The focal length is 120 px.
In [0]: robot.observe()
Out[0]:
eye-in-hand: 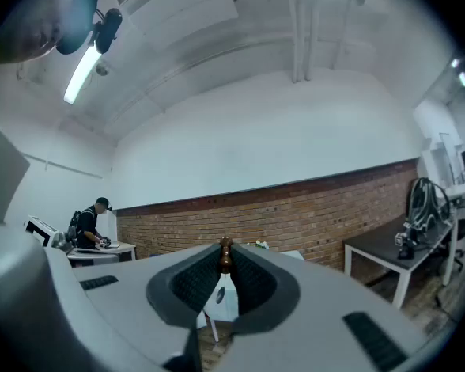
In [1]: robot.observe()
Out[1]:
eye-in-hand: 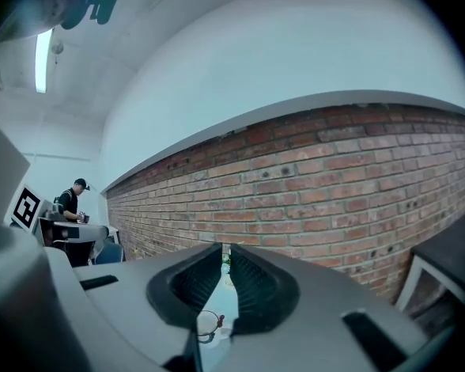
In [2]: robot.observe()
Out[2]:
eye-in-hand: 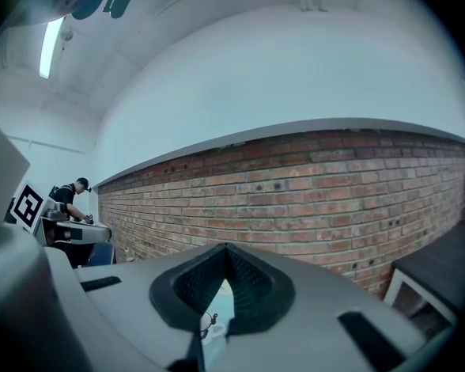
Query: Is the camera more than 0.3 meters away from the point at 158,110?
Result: Yes.
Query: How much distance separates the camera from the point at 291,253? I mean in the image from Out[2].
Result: 0.47 meters.
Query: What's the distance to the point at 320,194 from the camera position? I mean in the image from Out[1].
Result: 0.41 meters.
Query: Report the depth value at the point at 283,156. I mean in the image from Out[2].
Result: 0.52 meters.
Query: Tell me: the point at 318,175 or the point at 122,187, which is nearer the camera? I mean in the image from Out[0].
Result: The point at 318,175.
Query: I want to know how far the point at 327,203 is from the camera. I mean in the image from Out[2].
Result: 0.44 meters.
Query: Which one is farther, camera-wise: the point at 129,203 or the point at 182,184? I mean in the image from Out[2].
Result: The point at 129,203.
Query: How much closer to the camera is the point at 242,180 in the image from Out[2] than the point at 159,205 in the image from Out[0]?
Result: 0.99 meters.
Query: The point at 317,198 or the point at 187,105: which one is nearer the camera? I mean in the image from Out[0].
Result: The point at 317,198.
